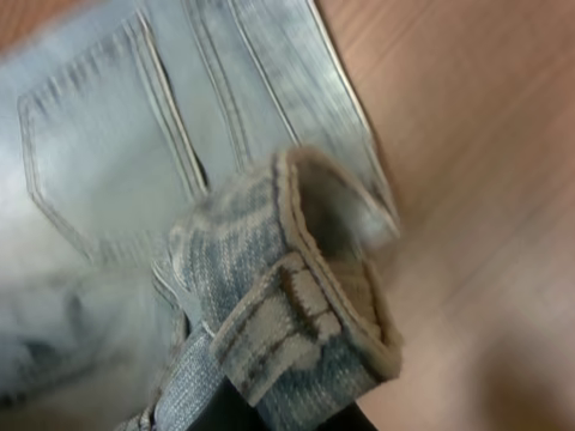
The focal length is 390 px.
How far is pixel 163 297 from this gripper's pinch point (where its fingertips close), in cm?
19.4

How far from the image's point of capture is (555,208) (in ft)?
0.68

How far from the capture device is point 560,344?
21.8 centimetres

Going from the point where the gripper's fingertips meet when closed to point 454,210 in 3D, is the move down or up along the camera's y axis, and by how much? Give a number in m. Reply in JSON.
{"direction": "up", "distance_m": 0.037}

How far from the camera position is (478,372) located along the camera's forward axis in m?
0.23

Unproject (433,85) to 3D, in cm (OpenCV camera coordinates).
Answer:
(7.7, -6.9, 20.6)

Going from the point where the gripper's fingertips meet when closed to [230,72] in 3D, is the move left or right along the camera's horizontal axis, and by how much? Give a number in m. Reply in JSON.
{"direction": "left", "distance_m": 0.032}

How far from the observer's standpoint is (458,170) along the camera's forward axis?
0.21m

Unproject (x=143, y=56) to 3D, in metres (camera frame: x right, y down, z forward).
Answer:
(-0.089, -0.098, 0.237)

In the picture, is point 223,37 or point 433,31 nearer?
point 433,31

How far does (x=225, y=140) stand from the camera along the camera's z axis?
236 millimetres

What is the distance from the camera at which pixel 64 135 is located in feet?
0.85

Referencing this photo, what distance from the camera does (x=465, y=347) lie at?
0.756 ft

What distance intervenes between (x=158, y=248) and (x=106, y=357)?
0.343 ft

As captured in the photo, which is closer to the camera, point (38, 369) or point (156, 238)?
point (156, 238)

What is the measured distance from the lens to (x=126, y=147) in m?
0.25

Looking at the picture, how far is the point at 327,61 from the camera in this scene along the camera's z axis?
0.21 metres

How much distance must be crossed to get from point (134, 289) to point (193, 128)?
0.399ft

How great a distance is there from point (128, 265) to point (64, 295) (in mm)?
64

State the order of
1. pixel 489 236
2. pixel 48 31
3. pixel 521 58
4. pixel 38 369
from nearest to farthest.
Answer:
pixel 521 58
pixel 489 236
pixel 48 31
pixel 38 369

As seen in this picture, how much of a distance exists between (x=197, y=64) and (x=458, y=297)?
0.676 ft

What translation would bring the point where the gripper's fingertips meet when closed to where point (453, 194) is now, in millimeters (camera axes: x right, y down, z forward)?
(93, -46, 120)

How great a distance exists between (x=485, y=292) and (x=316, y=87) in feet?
0.49

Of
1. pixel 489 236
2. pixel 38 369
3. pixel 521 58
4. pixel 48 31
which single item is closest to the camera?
pixel 521 58

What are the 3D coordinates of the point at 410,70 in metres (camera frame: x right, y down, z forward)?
(0.066, -0.078, 0.207)

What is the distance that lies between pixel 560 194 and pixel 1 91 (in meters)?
0.35

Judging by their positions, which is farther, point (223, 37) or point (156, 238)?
point (156, 238)
